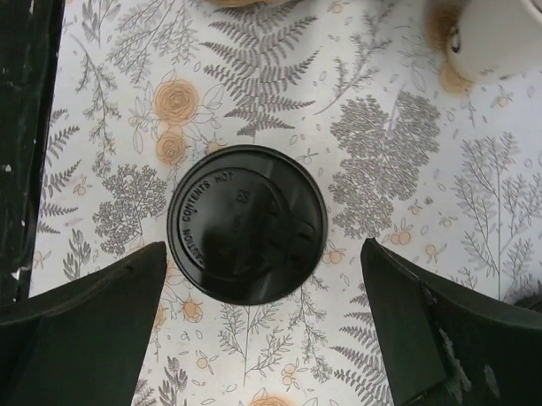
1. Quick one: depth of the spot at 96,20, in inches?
Looks like 12.1 in.
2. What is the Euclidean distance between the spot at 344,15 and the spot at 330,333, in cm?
About 27.2 cm.
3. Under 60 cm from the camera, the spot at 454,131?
Yep.
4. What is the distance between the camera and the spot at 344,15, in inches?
That's 11.6 in.
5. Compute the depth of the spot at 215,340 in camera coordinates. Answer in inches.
It's about 11.9 in away.
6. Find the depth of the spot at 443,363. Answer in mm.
It's about 81 mm away.
